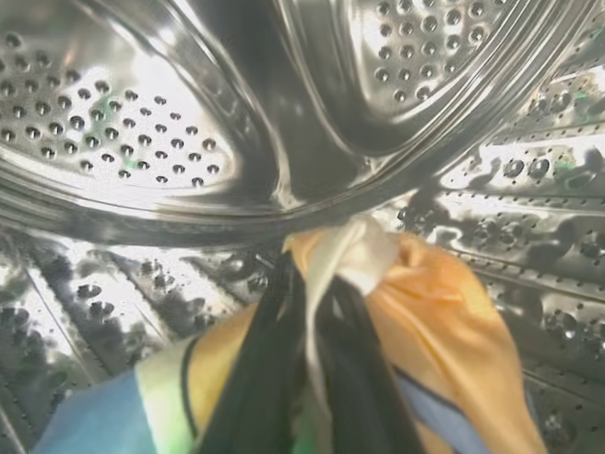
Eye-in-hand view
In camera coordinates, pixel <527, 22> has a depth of 9.7 inches.
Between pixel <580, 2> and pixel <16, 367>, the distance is 14.3 inches.
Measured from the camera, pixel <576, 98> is 9.4 inches away.
